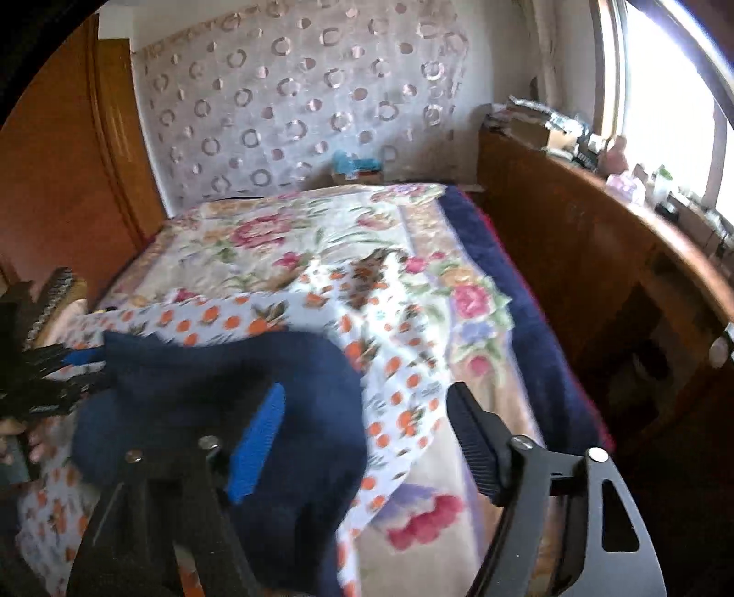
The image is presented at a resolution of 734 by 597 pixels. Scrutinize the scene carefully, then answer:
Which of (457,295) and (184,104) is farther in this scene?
(184,104)

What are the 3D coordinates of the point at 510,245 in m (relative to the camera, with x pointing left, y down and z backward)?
(-0.799, -0.380, -1.428)

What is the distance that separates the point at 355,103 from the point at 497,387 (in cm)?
169.5

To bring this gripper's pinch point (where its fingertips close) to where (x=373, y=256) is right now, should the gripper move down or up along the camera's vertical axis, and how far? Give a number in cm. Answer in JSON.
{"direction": "up", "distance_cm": 19.3}

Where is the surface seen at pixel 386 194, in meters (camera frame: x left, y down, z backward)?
(-0.081, -0.487, -1.105)

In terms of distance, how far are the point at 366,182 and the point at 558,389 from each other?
142.2 centimetres

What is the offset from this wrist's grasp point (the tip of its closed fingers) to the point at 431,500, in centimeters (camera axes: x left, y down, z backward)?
(-9.0, 22.6, -20.7)

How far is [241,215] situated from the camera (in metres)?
1.11

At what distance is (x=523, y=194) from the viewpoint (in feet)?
3.96

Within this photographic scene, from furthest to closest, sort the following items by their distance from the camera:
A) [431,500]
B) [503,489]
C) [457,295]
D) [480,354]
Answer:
[457,295] → [480,354] → [431,500] → [503,489]

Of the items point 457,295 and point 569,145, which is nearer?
point 457,295

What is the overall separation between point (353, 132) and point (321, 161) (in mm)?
279

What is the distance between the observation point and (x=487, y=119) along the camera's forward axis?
139.4 centimetres

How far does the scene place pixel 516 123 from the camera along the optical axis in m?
1.09

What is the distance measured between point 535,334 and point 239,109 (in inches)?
75.37

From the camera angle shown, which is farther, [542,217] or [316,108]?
[316,108]

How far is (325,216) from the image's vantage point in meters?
1.01

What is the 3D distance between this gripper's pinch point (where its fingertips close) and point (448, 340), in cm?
47.8

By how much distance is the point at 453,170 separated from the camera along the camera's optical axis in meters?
1.69

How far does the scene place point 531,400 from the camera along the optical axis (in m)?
0.46

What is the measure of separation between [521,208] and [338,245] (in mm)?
1023

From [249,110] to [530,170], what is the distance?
1634mm

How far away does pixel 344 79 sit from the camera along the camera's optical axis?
126.7 centimetres

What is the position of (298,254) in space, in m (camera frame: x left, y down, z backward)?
(0.208, -0.182, -0.850)

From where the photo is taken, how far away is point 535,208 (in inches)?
44.83

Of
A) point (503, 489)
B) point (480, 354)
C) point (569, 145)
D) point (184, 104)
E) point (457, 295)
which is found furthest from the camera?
point (184, 104)

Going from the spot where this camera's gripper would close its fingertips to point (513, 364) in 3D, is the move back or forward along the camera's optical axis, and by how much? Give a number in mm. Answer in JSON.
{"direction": "forward", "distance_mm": 391}
